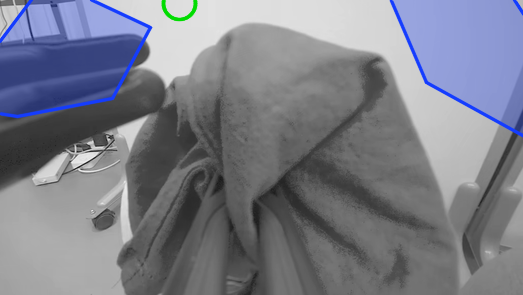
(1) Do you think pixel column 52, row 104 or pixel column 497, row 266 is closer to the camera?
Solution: Pixel column 52, row 104 is nearer.
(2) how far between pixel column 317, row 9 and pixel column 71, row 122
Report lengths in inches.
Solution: They're about 20.2 in apart.
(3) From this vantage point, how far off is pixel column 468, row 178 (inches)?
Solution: It's roughly 21.9 in from the lens.
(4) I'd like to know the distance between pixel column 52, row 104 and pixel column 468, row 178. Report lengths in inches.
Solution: Looks like 28.1 in.
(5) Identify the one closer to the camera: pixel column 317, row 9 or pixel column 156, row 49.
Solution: The closer one is pixel column 317, row 9.
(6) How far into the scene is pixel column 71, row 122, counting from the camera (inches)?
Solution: Looks like 2.9 in.
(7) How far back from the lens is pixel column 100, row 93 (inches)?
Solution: It's 3.0 in away.
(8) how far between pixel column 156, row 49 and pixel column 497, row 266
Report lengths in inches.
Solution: About 30.3 in apart.
